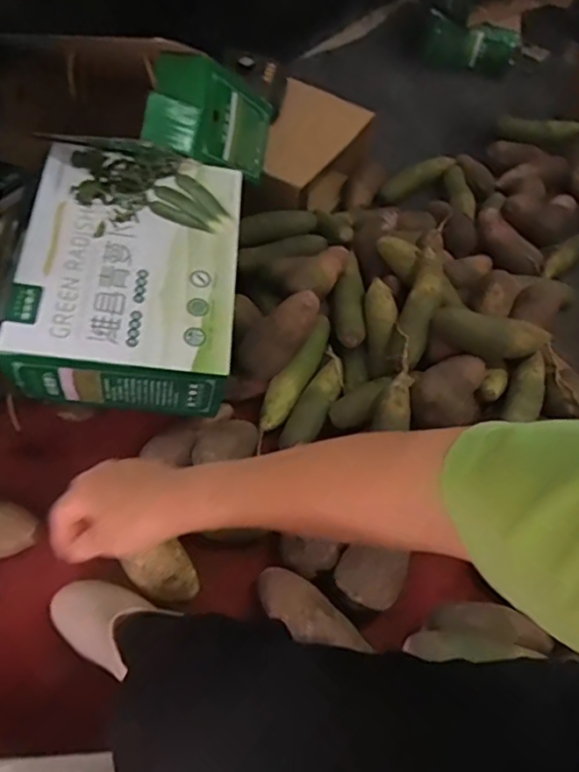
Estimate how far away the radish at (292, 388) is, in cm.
90.5
